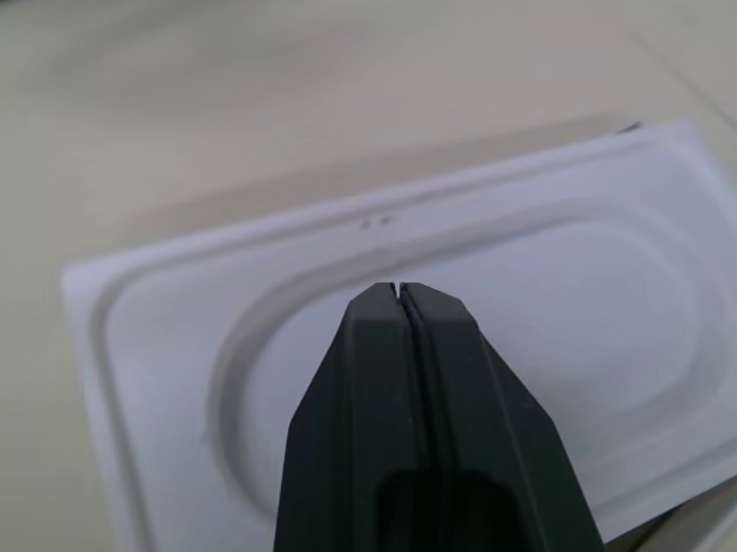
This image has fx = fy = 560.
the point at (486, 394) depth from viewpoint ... 6.7 centimetres
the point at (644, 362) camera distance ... 13.1 centimetres
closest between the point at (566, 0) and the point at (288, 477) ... the point at (288, 477)
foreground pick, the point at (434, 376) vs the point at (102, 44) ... the point at (434, 376)
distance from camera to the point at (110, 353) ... 10.5 centimetres
